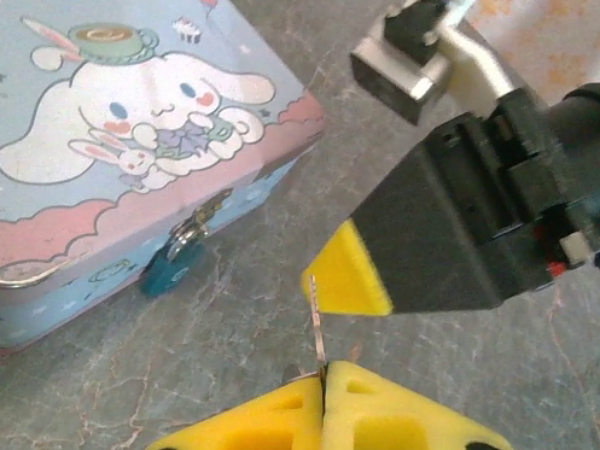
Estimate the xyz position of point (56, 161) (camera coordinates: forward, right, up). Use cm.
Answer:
(15.9, -8.1, 2.1)

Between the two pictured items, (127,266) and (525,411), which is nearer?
(127,266)

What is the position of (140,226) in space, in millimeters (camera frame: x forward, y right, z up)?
(164, -54, 0)

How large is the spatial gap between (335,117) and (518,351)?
22.5 cm

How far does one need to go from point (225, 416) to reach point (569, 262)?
0.412 feet

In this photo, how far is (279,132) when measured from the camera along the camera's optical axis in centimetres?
22.2

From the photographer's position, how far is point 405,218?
0.517 ft

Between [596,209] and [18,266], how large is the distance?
7.44 inches

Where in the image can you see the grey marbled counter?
(82,407)

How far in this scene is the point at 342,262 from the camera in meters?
0.176

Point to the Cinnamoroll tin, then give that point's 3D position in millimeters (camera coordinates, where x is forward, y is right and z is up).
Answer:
[118,105], at (183, -69, 46)

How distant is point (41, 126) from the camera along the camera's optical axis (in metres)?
0.163

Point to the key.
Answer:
[316, 316]

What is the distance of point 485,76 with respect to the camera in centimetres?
17.8

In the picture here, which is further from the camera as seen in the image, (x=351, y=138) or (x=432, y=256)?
(x=351, y=138)

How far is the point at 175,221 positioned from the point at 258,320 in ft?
0.297

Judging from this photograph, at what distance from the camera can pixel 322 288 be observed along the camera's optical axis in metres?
0.186

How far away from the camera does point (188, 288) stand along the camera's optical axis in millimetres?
243

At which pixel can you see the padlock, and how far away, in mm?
[167,272], 217 mm

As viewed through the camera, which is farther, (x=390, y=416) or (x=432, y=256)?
(x=432, y=256)

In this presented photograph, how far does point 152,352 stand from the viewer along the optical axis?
218 mm
